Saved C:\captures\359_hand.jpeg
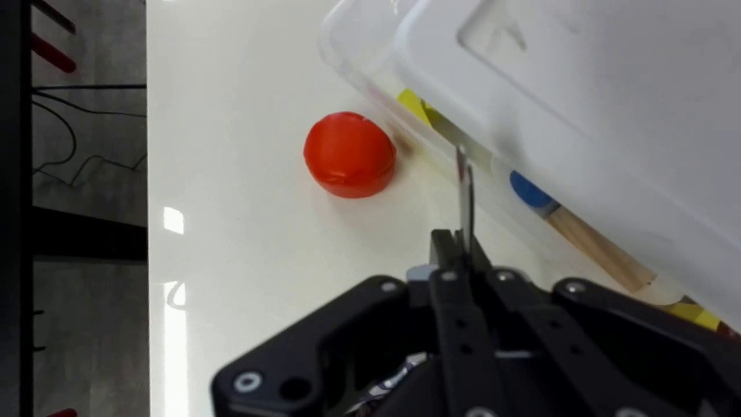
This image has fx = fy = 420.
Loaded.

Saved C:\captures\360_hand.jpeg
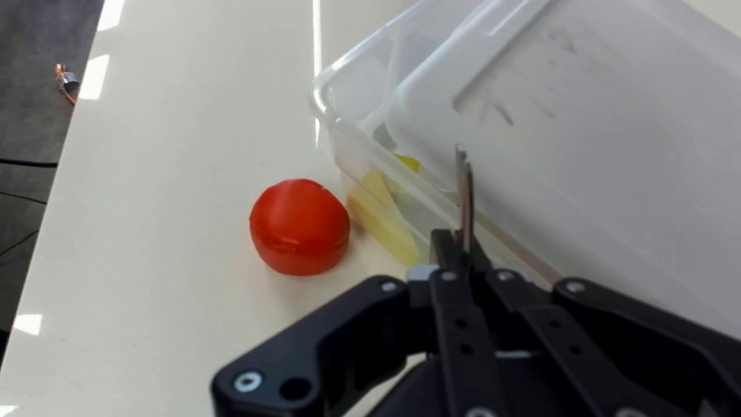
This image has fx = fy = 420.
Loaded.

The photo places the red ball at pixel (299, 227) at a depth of 23.3 cm.
